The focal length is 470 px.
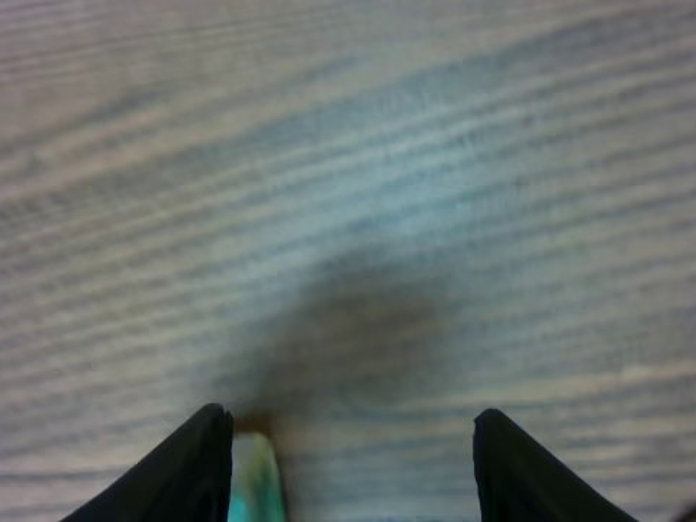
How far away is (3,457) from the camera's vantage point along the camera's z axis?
0.161 meters

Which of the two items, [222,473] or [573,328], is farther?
[573,328]

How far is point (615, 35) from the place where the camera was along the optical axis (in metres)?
0.157

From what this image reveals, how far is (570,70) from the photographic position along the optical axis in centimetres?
15.7

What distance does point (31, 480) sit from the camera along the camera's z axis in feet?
0.526

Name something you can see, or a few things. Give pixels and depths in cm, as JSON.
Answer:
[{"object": "small packet", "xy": [255, 476], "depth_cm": 15.0}]

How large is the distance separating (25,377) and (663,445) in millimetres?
213

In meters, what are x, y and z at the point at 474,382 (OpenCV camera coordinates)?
(0.042, 0.040, 0.153)

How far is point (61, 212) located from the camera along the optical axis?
0.165 m

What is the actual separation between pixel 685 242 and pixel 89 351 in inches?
8.00

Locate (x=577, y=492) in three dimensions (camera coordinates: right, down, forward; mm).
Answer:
(30, 31, 61)

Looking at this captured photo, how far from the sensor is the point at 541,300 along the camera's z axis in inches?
6.03

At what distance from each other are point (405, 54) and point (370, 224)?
6.0 centimetres

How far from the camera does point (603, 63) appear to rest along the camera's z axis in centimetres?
15.6

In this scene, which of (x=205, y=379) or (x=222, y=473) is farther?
(x=205, y=379)

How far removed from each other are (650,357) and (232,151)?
156 millimetres

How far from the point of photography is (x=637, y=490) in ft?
0.484
